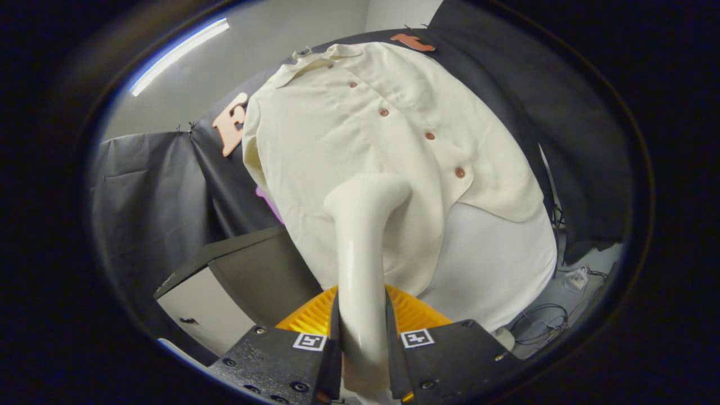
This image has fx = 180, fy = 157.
The cabinet near [235, 280] has a depth from the camera of 13.2 cm.
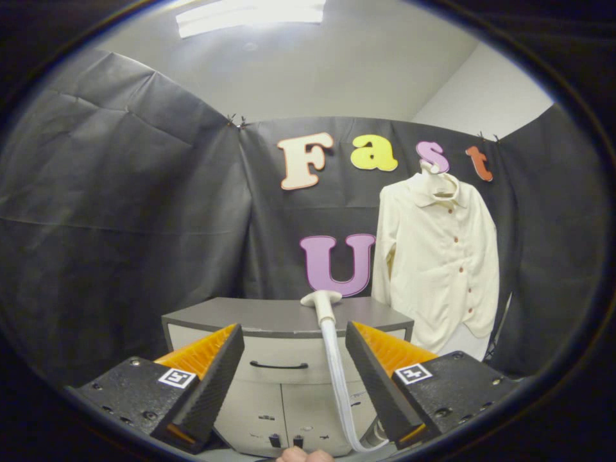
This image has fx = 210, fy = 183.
The pale hose near [337, 378] has a depth from the camera of 22.8 cm.
